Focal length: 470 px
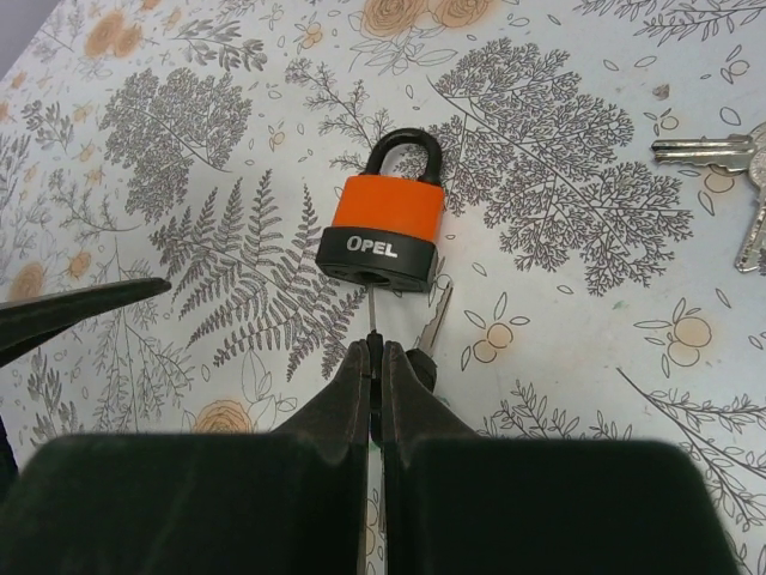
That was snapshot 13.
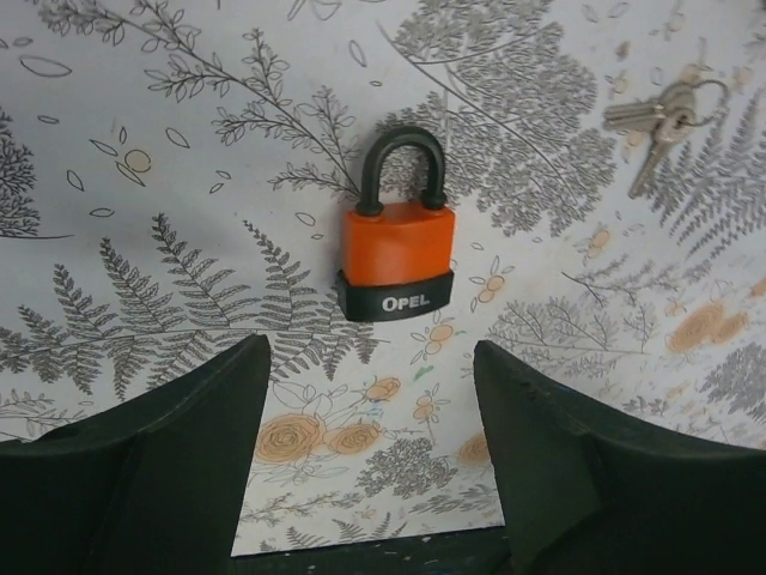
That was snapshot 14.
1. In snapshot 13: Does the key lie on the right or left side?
Right
